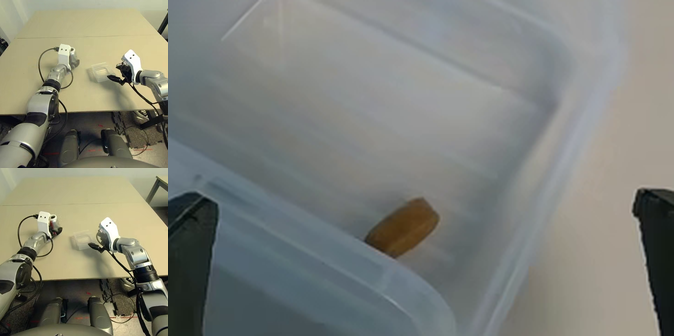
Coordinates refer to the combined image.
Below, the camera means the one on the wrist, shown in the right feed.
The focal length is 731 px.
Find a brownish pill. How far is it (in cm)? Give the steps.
Pixel: (404, 226)
Edges: (378, 251), (432, 205)
Apparent span = sqrt((432 - 378)^2 + (251 - 205)^2) = 71 px
Physical span ≈ 1.8 cm
Distance = focal length * physical span / apparent span = 731 * 1.8 / 71 = 18.5 cm
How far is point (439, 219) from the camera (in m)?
0.19
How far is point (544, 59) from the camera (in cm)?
21.5
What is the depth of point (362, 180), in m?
0.20
